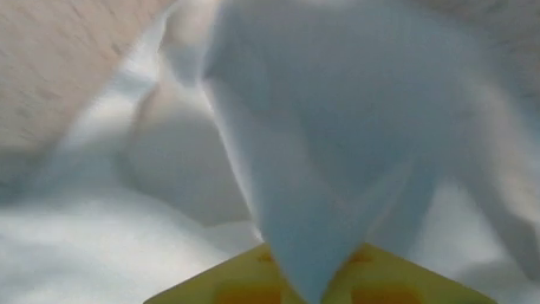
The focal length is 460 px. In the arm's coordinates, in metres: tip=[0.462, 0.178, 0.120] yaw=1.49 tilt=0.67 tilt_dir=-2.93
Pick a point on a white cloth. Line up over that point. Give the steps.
White cloth: pixel (297, 105)
Spot straight below the gripper: (370, 212)
Error right in the image ≈ -0.030 m
Error up in the image ≈ 0.045 m
Image right, in the arm's axes = (cos(yaw), sin(yaw)) = (cos(1.49), sin(1.49)) = (0.081, 0.997)
Image up, in the arm's axes = (-sin(yaw), cos(yaw)) = (-0.997, 0.081)
Move = error right × image right + error up × image up = -0.030 × (0.081, 0.997) + 0.045 × (-0.997, 0.081) = (-0.047, -0.026) m
New position = tip + move = (0.462, 0.178) + (-0.047, -0.026) = (0.415, 0.152) m
Distance to move = √((-0.047)² + (-0.026)²) = 0.054 m
Already lined up (within 0.02 m)? 0.054 ≥ 0.02, so no
